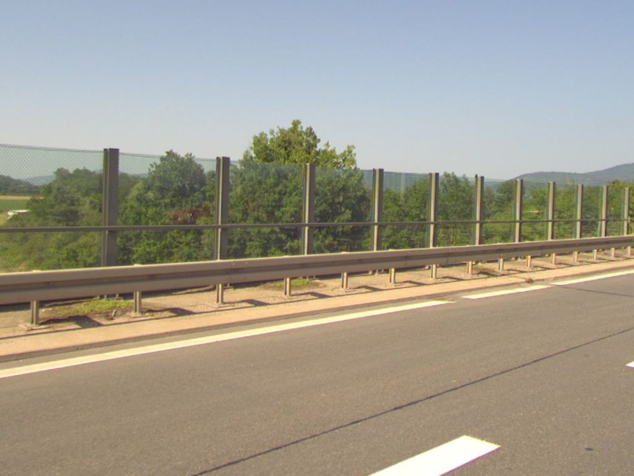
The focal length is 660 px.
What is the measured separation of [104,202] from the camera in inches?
346

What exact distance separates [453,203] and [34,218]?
39721 mm

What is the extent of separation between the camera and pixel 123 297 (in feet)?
29.2

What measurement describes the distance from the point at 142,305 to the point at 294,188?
2726 cm

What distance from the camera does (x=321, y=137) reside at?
3840 centimetres

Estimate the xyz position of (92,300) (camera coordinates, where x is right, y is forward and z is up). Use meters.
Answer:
(-2.91, 8.32, -0.78)

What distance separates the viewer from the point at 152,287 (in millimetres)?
7827

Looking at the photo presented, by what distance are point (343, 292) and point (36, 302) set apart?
4.96 m

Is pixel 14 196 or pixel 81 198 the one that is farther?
pixel 81 198

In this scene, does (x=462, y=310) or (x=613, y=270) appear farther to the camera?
(x=613, y=270)

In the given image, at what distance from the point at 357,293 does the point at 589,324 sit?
3.42 meters

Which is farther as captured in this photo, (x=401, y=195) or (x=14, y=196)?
(x=401, y=195)

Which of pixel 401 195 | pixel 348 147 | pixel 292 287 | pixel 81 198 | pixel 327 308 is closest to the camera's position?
pixel 81 198

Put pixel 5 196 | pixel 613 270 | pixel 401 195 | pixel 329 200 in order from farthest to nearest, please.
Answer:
pixel 401 195 → pixel 329 200 → pixel 613 270 → pixel 5 196

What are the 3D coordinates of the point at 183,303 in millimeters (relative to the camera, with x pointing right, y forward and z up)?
(-1812, 8811, -860)

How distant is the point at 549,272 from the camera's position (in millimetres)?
14968

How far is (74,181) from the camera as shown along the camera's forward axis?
8478 millimetres

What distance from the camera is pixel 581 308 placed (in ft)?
33.3

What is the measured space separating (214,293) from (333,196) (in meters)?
26.3

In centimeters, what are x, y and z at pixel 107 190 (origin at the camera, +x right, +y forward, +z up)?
(-290, 885, 63)

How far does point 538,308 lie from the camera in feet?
32.8

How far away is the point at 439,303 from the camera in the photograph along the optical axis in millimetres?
10341

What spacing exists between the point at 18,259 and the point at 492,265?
10651mm
